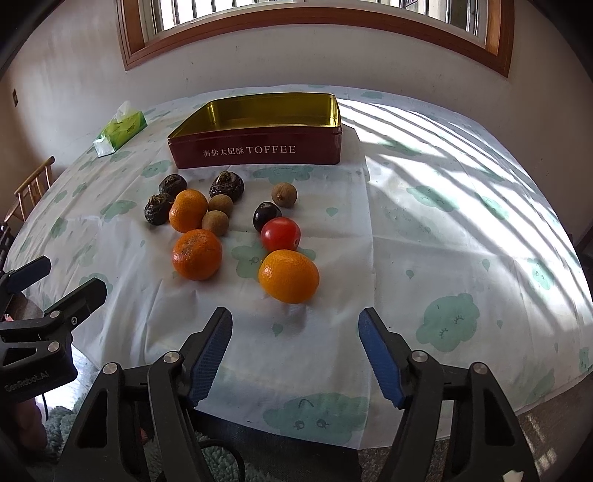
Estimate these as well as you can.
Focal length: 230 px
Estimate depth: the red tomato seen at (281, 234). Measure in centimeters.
17.1

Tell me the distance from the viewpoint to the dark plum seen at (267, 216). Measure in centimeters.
19.1

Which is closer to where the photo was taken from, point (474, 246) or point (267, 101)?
point (474, 246)

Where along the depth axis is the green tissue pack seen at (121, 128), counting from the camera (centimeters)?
37.5

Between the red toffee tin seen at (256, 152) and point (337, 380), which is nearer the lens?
point (337, 380)

